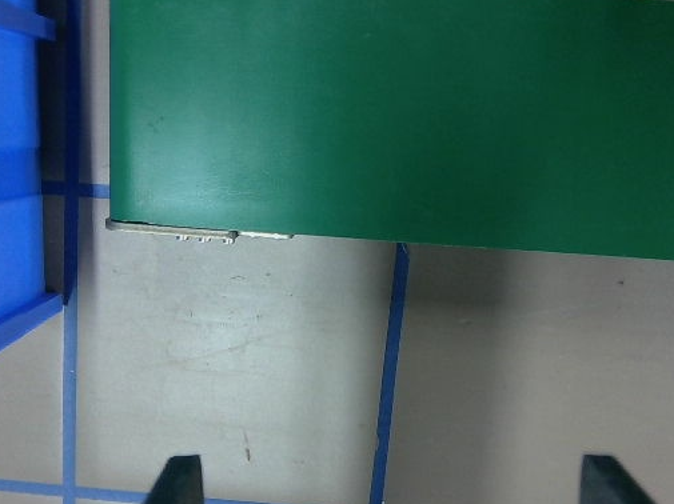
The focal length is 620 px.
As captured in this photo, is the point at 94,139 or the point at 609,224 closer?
the point at 609,224

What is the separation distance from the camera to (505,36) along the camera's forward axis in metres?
0.35

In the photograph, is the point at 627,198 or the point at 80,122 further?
the point at 80,122

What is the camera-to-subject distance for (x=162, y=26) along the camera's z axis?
0.35m

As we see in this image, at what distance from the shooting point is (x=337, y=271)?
45.0 centimetres

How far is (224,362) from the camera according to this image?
46.6 centimetres

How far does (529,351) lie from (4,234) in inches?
14.48

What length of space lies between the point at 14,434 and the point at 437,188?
0.37 meters

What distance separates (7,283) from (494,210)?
30.9 centimetres

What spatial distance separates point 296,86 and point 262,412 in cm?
24.9

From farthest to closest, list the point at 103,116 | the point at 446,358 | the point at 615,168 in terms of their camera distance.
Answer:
the point at 446,358 → the point at 103,116 → the point at 615,168

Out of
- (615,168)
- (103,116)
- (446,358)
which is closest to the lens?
(615,168)

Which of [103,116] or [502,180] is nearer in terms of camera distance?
[502,180]

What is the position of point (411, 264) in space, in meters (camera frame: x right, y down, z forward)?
(0.054, 0.009, 0.448)

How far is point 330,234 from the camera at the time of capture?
372 mm

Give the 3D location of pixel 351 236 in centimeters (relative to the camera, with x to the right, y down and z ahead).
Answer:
(0.9, -0.9, 37.2)

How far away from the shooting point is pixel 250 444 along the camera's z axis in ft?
1.57

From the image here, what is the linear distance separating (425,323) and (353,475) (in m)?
0.13

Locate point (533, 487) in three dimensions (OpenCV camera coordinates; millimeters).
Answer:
(152, 183, 480)

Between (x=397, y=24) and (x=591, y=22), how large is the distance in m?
0.11

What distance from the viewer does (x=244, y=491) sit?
48.7 cm

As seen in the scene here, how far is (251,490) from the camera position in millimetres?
486

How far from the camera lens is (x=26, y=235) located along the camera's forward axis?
422 millimetres
